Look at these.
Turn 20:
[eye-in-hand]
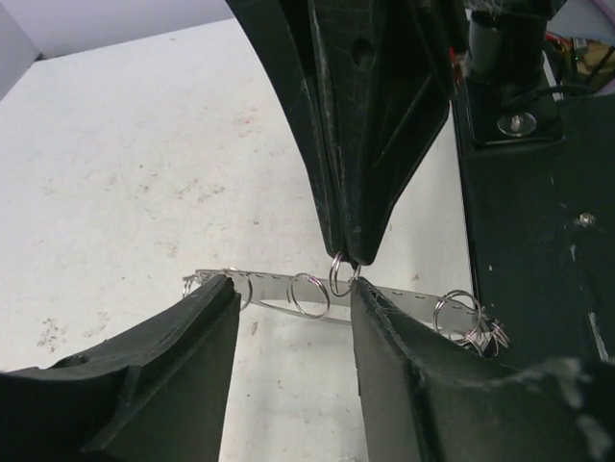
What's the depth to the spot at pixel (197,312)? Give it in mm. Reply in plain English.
The spot at pixel (197,312) is at a depth of 103 millimeters.
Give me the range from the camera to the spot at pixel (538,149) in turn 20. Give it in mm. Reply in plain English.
The distance between the lens and the spot at pixel (538,149) in turn 20 is 341 millimeters.
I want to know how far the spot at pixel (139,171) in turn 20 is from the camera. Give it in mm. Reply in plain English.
Seen from the camera, the spot at pixel (139,171) in turn 20 lies at a depth of 467 millimeters.
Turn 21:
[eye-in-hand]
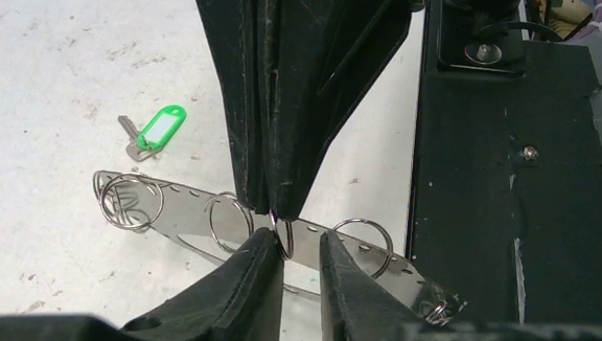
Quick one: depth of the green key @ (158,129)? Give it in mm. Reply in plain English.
In this image, the depth of the green key @ (158,129) is roughly 347 millimeters.
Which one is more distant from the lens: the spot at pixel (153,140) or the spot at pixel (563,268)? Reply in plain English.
Of the pair the spot at pixel (153,140) and the spot at pixel (563,268), the one farther out is the spot at pixel (153,140).
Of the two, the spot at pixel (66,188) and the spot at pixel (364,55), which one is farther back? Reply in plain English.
In terms of distance to the camera, between the spot at pixel (66,188) and the spot at pixel (364,55) the larger belongs to the spot at pixel (66,188).
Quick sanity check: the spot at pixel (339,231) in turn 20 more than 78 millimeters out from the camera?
Yes
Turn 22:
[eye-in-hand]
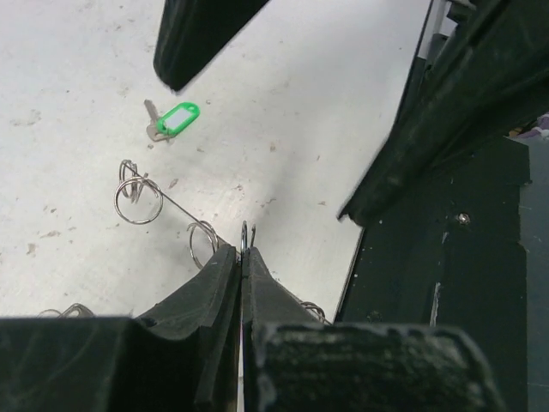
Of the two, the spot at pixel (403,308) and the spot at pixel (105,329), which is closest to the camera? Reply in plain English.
Of the spot at pixel (403,308) and the spot at pixel (105,329), the shallower in depth is the spot at pixel (105,329).
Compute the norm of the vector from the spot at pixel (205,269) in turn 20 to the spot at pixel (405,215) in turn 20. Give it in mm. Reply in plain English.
The actual distance between the spot at pixel (205,269) in turn 20 and the spot at pixel (405,215) in turn 20 is close to 174 millimeters.
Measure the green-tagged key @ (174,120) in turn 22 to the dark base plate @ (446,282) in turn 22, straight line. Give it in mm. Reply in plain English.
The dark base plate @ (446,282) in turn 22 lies at a distance from the green-tagged key @ (174,120) in turn 22 of about 269 millimeters.
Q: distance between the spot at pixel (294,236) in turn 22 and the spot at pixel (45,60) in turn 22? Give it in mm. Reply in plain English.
Measured point to point, the spot at pixel (294,236) in turn 22 and the spot at pixel (45,60) in turn 22 are 303 millimeters apart.
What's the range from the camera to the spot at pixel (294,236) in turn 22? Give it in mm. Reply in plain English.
Seen from the camera, the spot at pixel (294,236) in turn 22 lies at a depth of 295 millimeters.
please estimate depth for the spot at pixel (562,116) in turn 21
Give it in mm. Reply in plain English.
Measured from the camera, the spot at pixel (562,116) in turn 21 is 336 millimeters away.
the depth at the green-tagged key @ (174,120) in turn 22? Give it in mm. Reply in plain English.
The camera sees the green-tagged key @ (174,120) in turn 22 at a depth of 338 millimeters.
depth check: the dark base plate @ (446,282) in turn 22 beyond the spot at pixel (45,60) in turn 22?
No
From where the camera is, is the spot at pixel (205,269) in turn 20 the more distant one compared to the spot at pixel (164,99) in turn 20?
No
